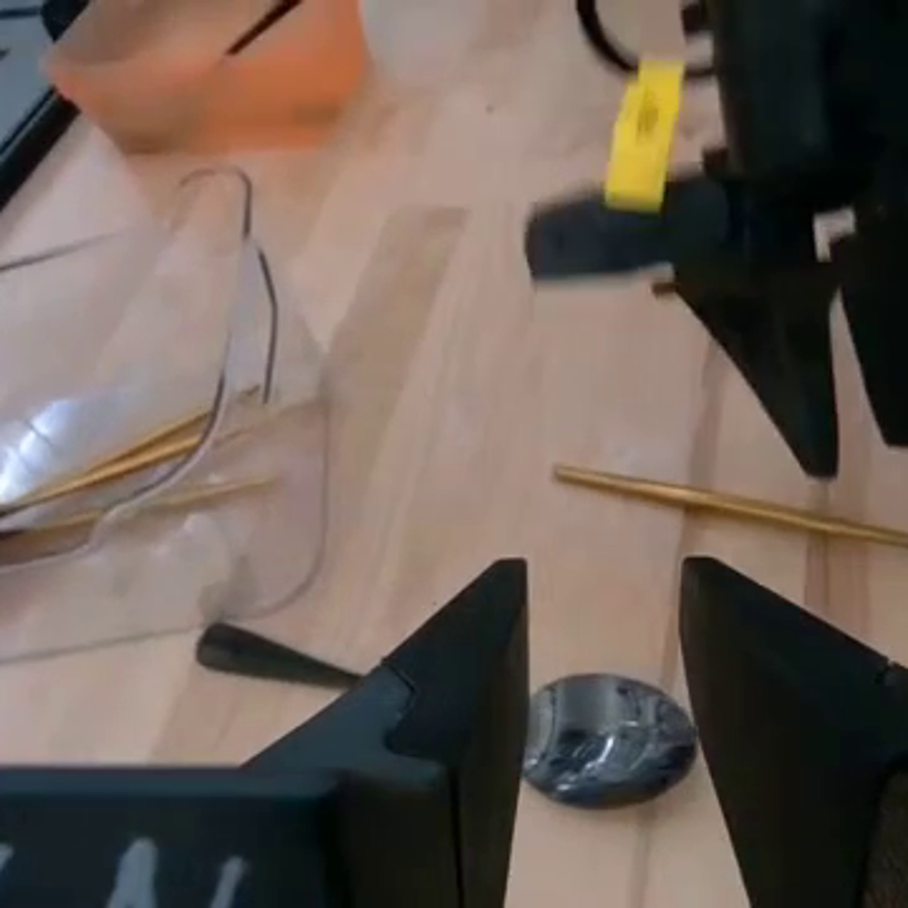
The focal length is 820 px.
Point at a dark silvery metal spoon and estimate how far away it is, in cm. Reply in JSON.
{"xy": [609, 752], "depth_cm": 25.8}
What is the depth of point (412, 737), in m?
0.060
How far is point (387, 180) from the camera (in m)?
0.490
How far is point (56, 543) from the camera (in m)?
0.381
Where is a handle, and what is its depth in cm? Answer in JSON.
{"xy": [699, 500], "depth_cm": 32.3}
